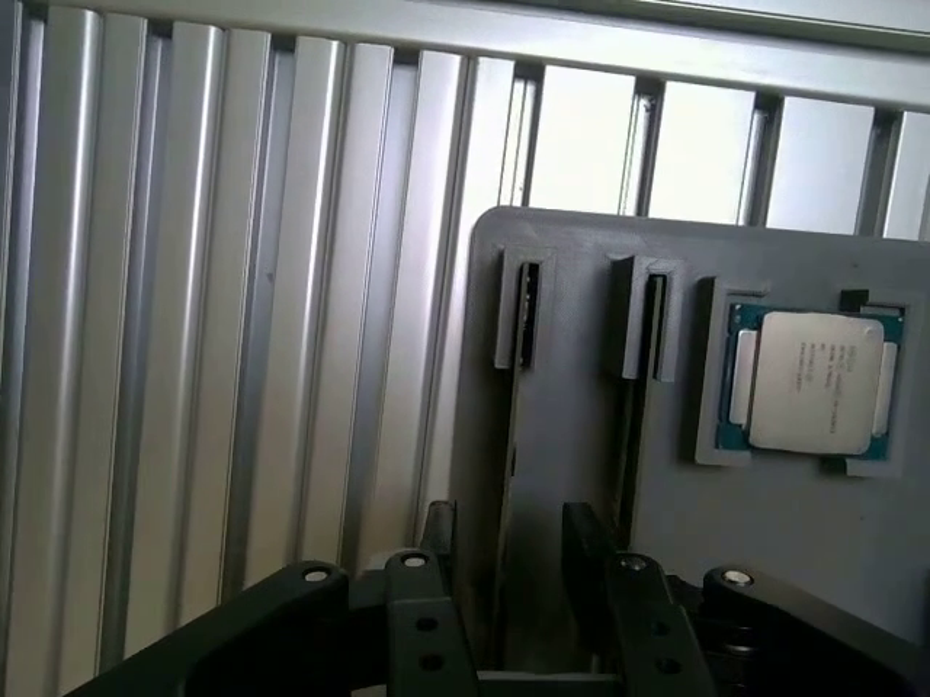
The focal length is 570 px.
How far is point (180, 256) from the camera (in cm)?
18.9
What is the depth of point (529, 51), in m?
0.185
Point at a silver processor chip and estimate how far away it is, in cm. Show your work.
Location: (818, 366)
Edge pixels: (808, 451), (824, 314)
Size in the image = √((824 - 808)² + (451 - 314)²) = 138 px
Actual size ≈ 4.1 cm
Depth = focal length · actual size / size in the image = 570 · 4.1 / 138 = 16.9 cm
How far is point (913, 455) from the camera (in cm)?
18.5
